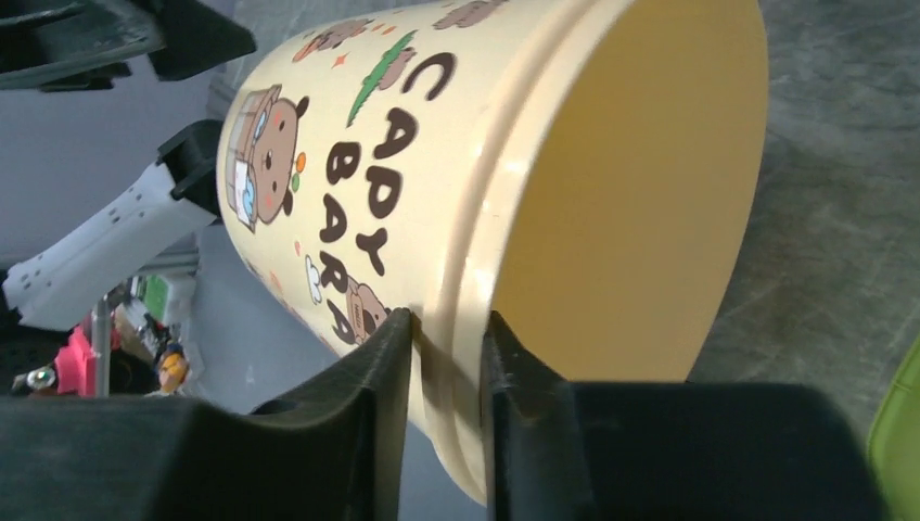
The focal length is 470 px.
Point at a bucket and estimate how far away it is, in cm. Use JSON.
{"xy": [489, 152], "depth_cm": 11.8}
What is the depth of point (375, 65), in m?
0.172
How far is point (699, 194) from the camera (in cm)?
22.1
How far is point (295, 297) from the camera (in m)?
0.212
